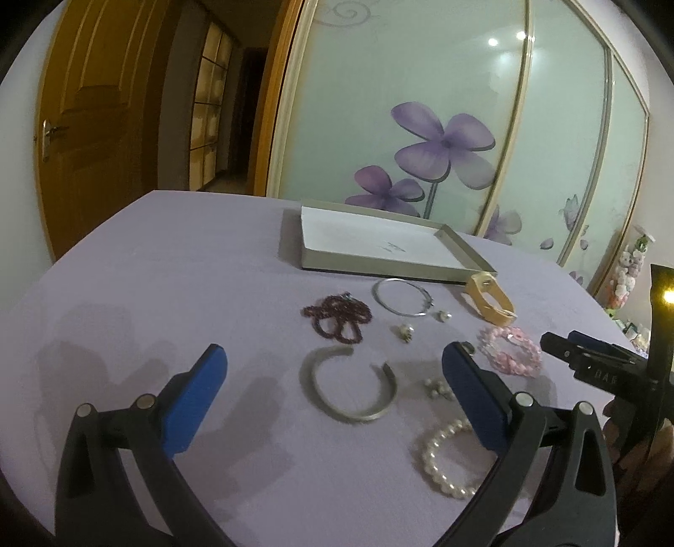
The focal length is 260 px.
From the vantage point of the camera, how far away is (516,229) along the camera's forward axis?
101.4cm

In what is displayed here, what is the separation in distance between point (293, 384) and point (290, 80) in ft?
2.609

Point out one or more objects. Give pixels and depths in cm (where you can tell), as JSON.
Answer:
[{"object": "thin silver bangle", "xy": [402, 302]}, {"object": "pearl bracelet", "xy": [451, 457]}, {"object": "open silver cuff bangle", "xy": [349, 385]}, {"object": "grey shallow box", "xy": [457, 248], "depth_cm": 44.8}, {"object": "wooden door", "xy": [84, 126]}, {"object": "dark red bead necklace", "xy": [337, 322]}]

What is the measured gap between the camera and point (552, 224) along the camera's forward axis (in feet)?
3.309

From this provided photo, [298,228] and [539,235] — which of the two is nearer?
[298,228]

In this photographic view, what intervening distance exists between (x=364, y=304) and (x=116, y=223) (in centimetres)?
41.1

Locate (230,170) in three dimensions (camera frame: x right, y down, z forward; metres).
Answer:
(-1.535, -1.521, 3.342)

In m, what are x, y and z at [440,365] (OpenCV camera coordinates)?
(0.096, 0.083, 0.213)

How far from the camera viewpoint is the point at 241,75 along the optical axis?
256.6cm

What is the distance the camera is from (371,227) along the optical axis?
0.461m

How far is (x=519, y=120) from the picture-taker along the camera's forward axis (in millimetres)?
682

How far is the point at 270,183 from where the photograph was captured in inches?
30.84

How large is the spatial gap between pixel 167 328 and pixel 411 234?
1.403ft

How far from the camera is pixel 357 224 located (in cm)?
45.3

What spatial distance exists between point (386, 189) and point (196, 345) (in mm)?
807

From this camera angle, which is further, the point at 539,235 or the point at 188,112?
the point at 188,112

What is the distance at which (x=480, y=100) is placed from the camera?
0.661 m

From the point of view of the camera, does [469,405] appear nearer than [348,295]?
Yes
